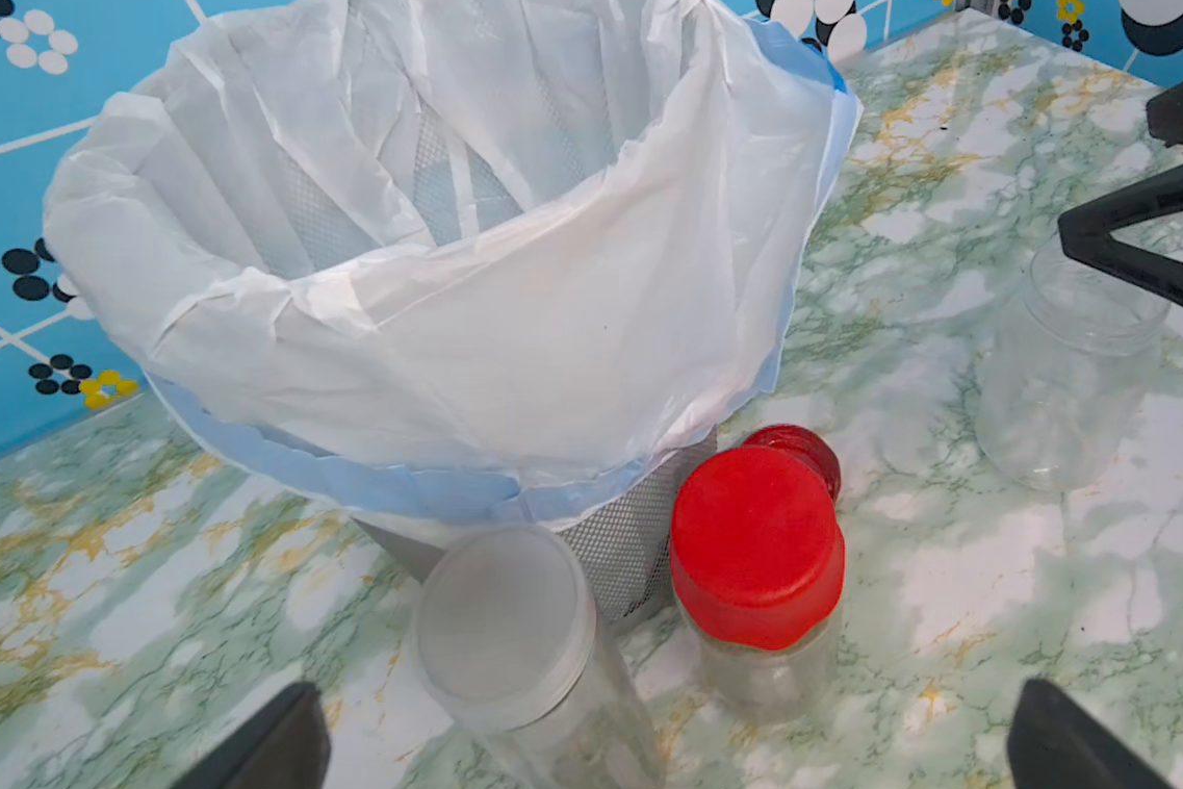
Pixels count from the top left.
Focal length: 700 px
Input: Tell me if the red lid at pixel (x=761, y=553) would slide into a 0.09 meters opening without touching the sides. Write 1 for yes and 0 for no.
Output: 1
Input: Tell me: the red lid at pixel (x=761, y=553) or the white bag, which is nearer the camera?
Output: red lid
Input: In three-dimensional space, how far apart are the jar at pixel (x=511, y=643) and the red lid at pixel (x=761, y=553)? Measure in metres. Leave out the unit.
Output: 0.103
